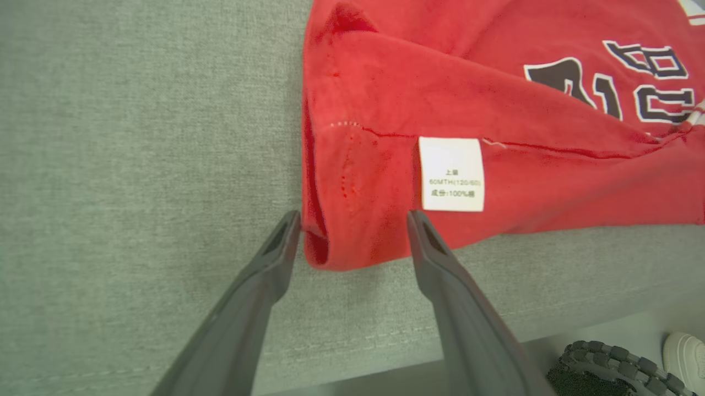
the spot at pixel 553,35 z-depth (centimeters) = 15.1
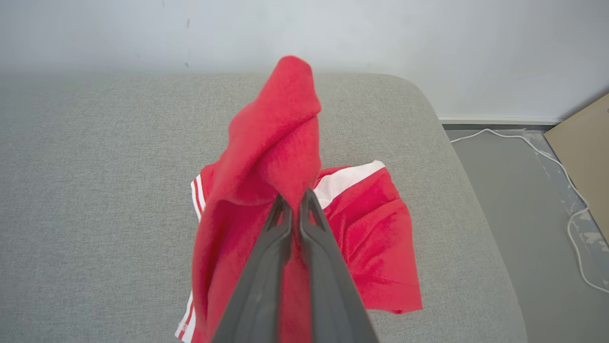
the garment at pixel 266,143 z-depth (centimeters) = 9.7
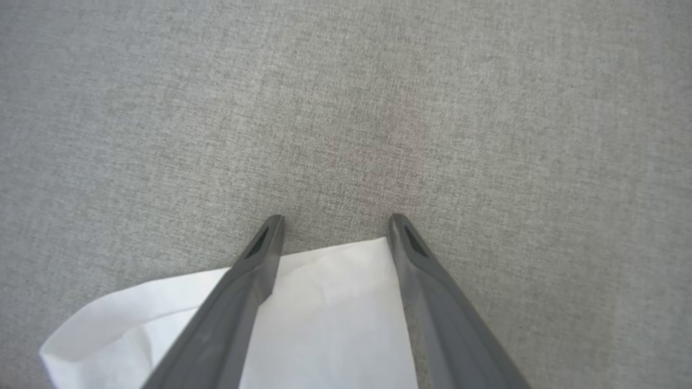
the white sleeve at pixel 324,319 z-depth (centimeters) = 9.4
